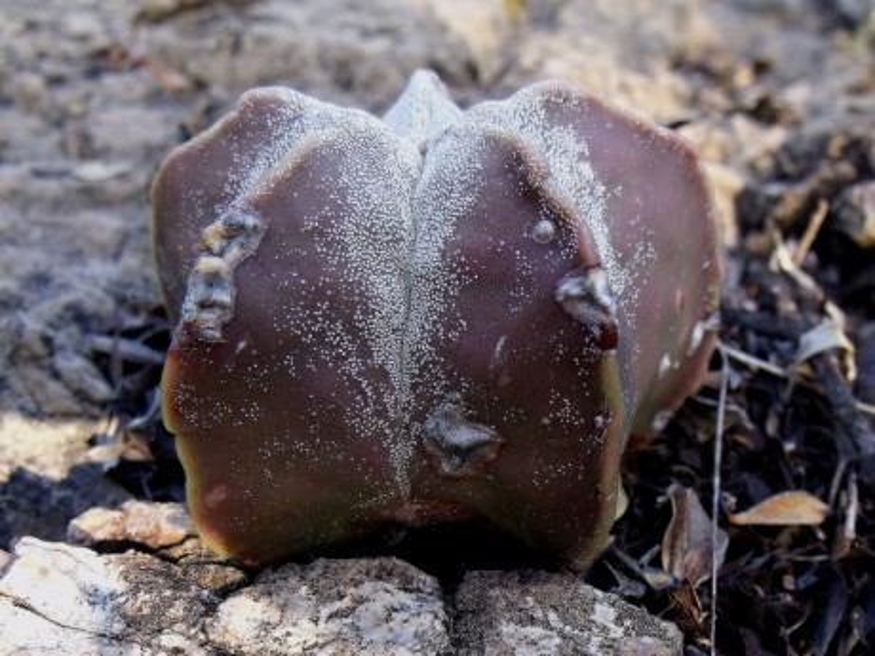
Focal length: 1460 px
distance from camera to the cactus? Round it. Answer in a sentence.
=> Relative to the camera, the cactus sits at a depth of 17 centimetres.
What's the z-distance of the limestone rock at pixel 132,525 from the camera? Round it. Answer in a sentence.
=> Along the camera's viewing axis, the limestone rock at pixel 132,525 is 19 centimetres out.
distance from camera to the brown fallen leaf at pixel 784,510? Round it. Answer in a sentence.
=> Relative to the camera, the brown fallen leaf at pixel 784,510 sits at a depth of 21 centimetres.
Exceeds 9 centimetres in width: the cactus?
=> no
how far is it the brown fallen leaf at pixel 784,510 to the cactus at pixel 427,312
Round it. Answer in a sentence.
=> The straight-line distance between the brown fallen leaf at pixel 784,510 and the cactus at pixel 427,312 is 7 centimetres.
